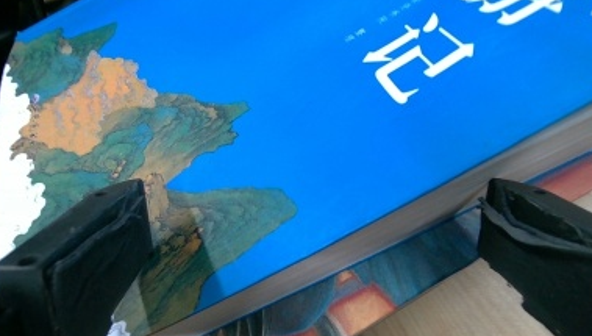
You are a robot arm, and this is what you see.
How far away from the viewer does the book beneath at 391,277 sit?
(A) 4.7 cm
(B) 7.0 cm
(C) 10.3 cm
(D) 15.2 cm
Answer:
C
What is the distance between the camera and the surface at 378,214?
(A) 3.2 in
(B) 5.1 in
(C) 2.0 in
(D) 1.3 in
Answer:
A
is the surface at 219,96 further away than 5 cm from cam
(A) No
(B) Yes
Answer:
B
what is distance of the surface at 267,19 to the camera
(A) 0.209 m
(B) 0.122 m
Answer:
B
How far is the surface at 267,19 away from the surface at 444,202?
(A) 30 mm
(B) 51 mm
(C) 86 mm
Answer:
C
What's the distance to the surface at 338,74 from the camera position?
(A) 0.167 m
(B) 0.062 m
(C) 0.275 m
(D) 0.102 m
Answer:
D
